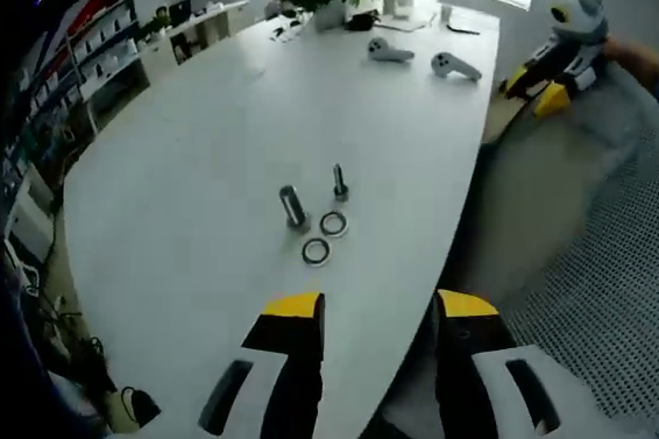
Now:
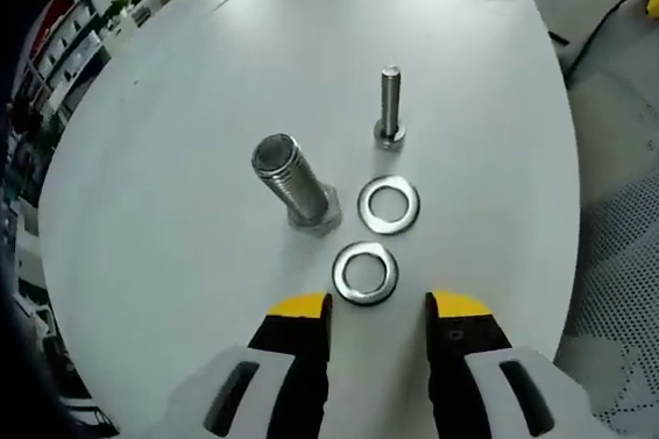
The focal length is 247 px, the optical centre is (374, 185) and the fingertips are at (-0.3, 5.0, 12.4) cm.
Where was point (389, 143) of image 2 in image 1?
[340, 197]
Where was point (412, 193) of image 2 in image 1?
[347, 222]
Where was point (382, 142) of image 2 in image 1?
[336, 195]
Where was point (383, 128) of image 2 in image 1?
[337, 189]
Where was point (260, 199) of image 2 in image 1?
[263, 209]
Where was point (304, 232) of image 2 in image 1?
[292, 230]
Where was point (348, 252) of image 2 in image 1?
[311, 242]
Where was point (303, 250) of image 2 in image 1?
[290, 239]
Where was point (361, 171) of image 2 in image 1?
[325, 207]
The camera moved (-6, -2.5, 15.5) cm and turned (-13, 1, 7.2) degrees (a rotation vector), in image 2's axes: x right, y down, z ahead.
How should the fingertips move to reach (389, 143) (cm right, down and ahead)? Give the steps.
Same point in image 1: (340, 197)
Lens distortion: small
With the camera's turn undone = (340, 197) rotated by (13, -1, -7.2) degrees = (333, 145)
Parallax in x = 333 - 389 = -56 px
Pixels from centre = 333 - 374 = -41 px
Depth = (focal length × move right - pixels from centre × move ahead) / parallax = (247 × (-6) - (-41) × 15.5) / (-56) = (-1482 - (-635.5)) / (-56) = -846.5 / (-56) = 15.1 cm
Right of the camera = (x - centre x) × depth / focal length = (389 - 374) × 15.1 / 247 = 0.9 cm
Down from the camera = (y - centre y) × depth / focal length = (143 - 185) × 15.1 / 247 = -2.6 cm
Offset = (right, down, depth) - fingertips = (0.9, -2.6, 15.1) - (-0.3, 5.0, 12.4) = (1.2, -7.6, 2.7) cm
Would closing now pinch that exact spot? no
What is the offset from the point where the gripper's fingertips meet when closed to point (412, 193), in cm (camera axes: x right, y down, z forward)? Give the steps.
Same point in image 1: (347, 222)
Lens distortion: small
With the camera's turn undone = (347, 222) rotated by (13, -1, -7.2) degrees = (344, 169)
Parallax in x = 344 - 412 = -68 px
Pixels from centre = 344 - 374 = -30 px
Depth = (focal length × move right - pixels from centre × move ahead) / parallax = (247 × (-6) - (-30) × 15.5) / (-68) = (-1482 - (-465)) / (-68) = -1017 / (-68) = 15.0 cm
Right of the camera = (x - centre x) × depth / focal length = (412 - 374) × 15.0 / 247 = 2.3 cm
Down from the camera = (y - centre y) × depth / focal length = (193 - 185) × 15.0 / 247 = 0.5 cm
Offset = (right, down, depth) - fingertips = (2.3, 0.5, 15.0) - (-0.3, 5.0, 12.4) = (2.6, -4.5, 2.6) cm
Would closing now pinch that exact spot? no
